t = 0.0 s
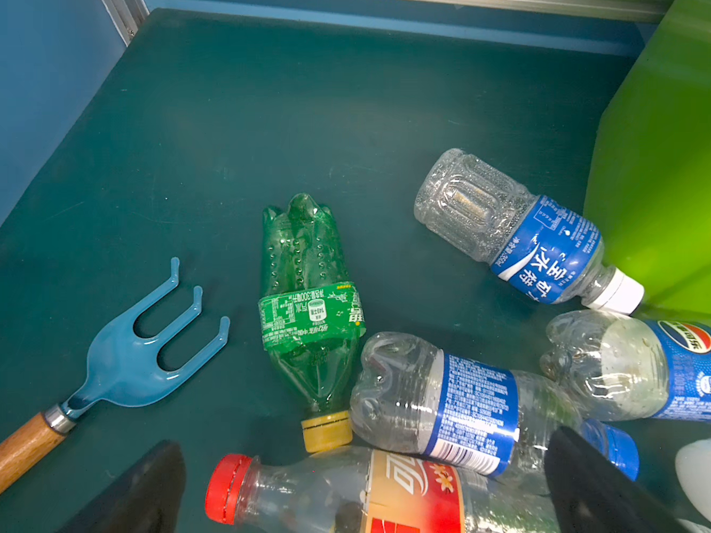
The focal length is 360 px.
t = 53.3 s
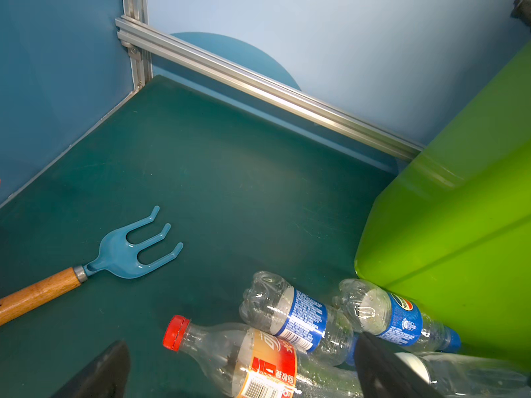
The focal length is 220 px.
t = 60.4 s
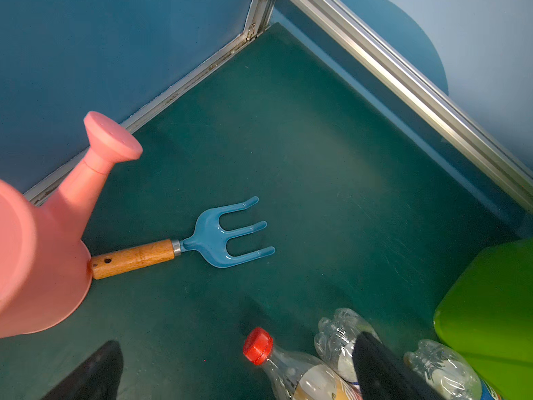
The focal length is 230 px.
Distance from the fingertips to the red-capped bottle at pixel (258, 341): fourteen centimetres.
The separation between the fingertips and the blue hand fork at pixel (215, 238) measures eighteen centimetres.
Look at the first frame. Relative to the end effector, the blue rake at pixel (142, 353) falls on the left.
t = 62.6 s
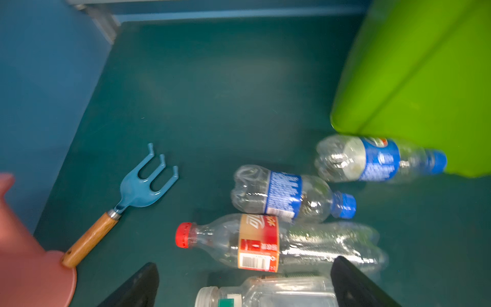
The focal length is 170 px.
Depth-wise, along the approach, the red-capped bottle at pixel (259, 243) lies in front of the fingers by seven centimetres.
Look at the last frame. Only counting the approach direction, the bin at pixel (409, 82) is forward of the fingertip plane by thirteen centimetres.
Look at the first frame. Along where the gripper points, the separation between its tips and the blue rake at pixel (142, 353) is thirteen centimetres.
